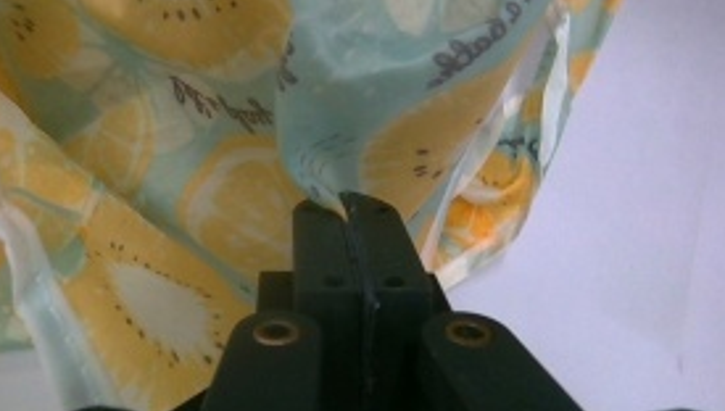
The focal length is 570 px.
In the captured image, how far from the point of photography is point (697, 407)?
0.213 m

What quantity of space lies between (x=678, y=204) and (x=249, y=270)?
189 millimetres

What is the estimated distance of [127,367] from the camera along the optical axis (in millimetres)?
122

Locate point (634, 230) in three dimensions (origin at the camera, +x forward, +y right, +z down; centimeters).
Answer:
(23.3, 10.2, 1.0)

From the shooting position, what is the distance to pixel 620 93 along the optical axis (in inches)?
10.22

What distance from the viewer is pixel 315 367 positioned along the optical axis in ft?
0.218

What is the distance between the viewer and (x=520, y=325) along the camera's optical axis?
19.9cm

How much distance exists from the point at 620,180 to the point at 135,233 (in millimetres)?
191

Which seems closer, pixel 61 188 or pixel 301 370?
pixel 301 370

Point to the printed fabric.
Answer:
(359, 172)

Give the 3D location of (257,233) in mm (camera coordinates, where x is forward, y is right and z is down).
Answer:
(130, -25, 6)

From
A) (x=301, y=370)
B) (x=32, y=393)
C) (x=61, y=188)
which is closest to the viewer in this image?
(x=301, y=370)

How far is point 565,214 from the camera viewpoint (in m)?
0.224

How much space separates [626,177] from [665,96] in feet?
0.177

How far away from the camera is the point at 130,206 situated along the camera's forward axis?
0.415ft

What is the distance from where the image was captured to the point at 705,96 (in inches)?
10.96

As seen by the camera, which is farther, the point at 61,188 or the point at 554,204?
the point at 554,204

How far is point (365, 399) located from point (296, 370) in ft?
0.068
